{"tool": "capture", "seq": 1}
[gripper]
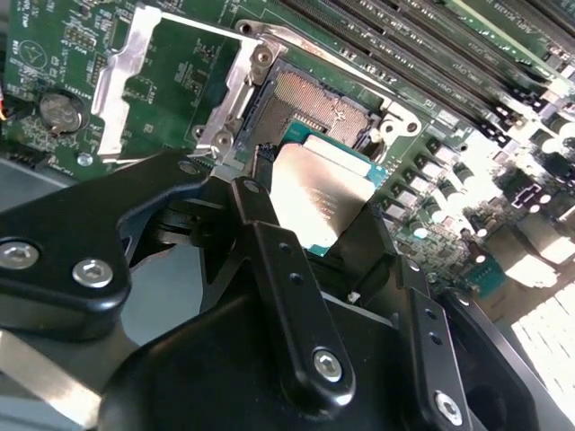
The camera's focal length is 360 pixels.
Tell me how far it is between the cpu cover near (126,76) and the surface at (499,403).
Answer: 5.8 inches
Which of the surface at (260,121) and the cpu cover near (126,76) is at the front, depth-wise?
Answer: The cpu cover near (126,76)
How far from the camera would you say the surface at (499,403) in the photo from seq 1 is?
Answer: 3.5 inches
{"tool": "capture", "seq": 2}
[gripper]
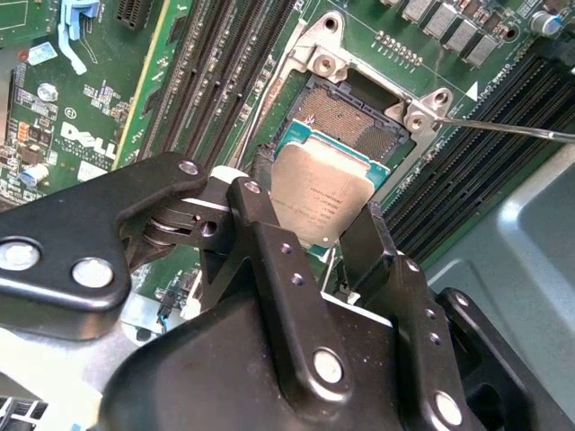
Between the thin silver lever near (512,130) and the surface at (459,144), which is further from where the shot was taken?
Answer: The surface at (459,144)
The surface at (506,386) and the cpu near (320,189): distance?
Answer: 3.5 inches
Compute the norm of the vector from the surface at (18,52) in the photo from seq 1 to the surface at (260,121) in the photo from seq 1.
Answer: 4.7 inches
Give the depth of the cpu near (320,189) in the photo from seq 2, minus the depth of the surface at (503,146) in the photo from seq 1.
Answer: -0.9 inches
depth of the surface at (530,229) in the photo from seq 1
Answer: 8.1 inches
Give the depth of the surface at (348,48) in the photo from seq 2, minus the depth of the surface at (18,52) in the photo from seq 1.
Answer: -1.1 inches
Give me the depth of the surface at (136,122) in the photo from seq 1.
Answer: 7.3 inches
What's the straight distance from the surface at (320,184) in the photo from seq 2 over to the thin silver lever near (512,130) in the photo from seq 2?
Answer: 2.7 inches
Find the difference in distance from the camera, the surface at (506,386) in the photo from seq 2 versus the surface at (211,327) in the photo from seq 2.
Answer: 1.0 inches
